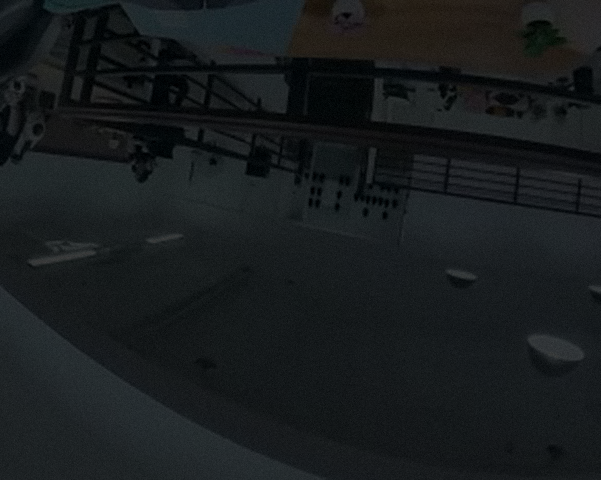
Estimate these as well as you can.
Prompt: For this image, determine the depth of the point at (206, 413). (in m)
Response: 1.21m

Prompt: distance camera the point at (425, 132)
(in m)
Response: 0.90m

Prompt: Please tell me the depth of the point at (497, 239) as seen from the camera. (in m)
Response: 6.14m

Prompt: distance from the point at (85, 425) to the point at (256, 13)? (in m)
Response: 1.94m

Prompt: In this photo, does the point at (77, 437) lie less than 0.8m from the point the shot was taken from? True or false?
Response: false

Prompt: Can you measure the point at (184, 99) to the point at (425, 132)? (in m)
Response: 2.35m

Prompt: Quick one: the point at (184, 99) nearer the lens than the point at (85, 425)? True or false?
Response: false

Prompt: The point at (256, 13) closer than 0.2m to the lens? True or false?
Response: false

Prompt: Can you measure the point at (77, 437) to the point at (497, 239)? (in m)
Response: 7.01m

